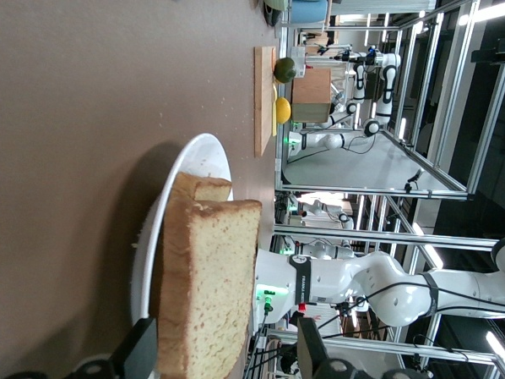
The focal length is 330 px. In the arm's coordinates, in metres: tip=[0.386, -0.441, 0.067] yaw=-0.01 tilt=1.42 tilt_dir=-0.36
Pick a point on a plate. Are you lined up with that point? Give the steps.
Plate: at (203, 158)
Spot straight below the gripper: (95, 315)
Offset right in the picture: about 0.135 m
Offset up in the picture: about 0.049 m
Picture right, in the arm's axes = (cos(yaw), sin(yaw)) = (cos(-0.01), sin(-0.01)) = (1.000, -0.010)
Picture up, in the arm's axes = (-sin(yaw), cos(yaw)) = (0.010, 1.000)
Move = offset right * picture right + offset up * picture up = 0.135 * (1.000, -0.010) + 0.049 * (0.010, 1.000) = (0.135, 0.048) m
Target = tip + move = (0.386, -0.441) + (0.135, 0.048) = (0.521, -0.393) m
Length of the move = sqrt(0.135^2 + 0.048^2) = 0.143 m
Lined up (within 0.02 m)? 0.143 >= 0.02, so no
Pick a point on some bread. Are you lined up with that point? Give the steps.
Bread: at (209, 236)
Spot straight below the gripper: (95, 315)
Offset right in the picture: about 0.054 m
Offset up in the picture: about 0.023 m
Picture right, in the arm's axes = (cos(yaw), sin(yaw)) = (cos(-0.01), sin(-0.01)) = (1.000, -0.010)
Picture up, in the arm's axes = (-sin(yaw), cos(yaw)) = (0.010, 1.000)
Move = offset right * picture right + offset up * picture up = 0.054 * (1.000, -0.010) + 0.023 * (0.010, 1.000) = (0.054, 0.022) m
Target = tip + move = (0.386, -0.441) + (0.054, 0.022) = (0.440, -0.419) m
Length of the move = sqrt(0.054^2 + 0.022^2) = 0.058 m
Lined up (within 0.02 m)? 0.058 >= 0.02, so no
